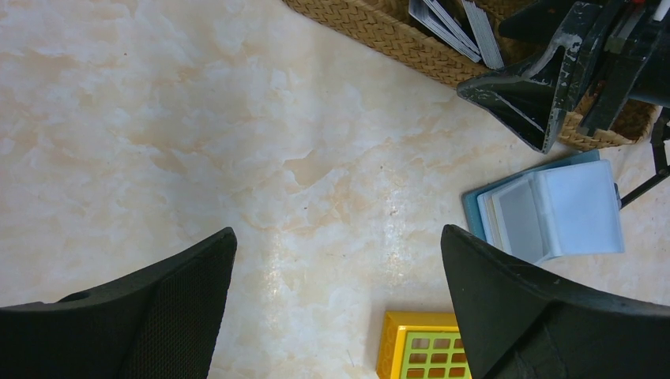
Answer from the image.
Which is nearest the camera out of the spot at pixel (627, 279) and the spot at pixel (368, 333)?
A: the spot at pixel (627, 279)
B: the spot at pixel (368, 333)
B
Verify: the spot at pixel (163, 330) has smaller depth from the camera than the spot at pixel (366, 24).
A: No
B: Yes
B
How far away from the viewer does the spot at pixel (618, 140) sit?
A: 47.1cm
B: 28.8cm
B
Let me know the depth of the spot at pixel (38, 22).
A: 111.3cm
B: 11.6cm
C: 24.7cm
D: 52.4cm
C
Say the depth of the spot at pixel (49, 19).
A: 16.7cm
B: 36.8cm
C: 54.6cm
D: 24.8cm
D
